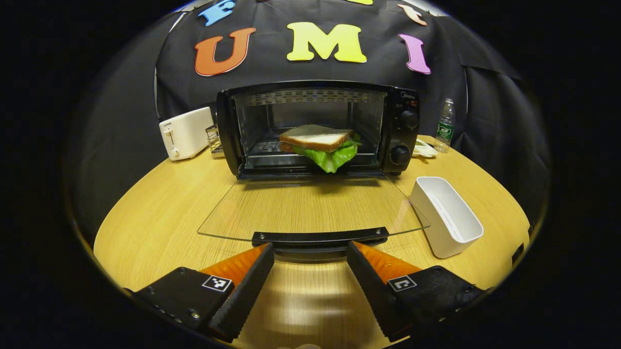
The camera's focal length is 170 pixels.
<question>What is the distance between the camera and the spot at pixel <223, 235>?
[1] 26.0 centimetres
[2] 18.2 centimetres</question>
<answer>2</answer>
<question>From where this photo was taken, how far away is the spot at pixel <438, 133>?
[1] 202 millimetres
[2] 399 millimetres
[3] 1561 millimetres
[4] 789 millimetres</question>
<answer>2</answer>
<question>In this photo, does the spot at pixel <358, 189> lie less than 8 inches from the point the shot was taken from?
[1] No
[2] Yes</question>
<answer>1</answer>
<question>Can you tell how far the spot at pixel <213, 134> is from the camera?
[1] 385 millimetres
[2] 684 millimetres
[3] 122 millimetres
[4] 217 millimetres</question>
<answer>1</answer>
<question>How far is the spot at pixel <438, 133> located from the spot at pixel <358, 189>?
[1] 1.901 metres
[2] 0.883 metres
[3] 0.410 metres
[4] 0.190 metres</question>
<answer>3</answer>
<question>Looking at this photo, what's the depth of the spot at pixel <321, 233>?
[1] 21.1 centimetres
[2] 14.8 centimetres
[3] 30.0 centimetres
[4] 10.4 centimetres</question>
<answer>2</answer>
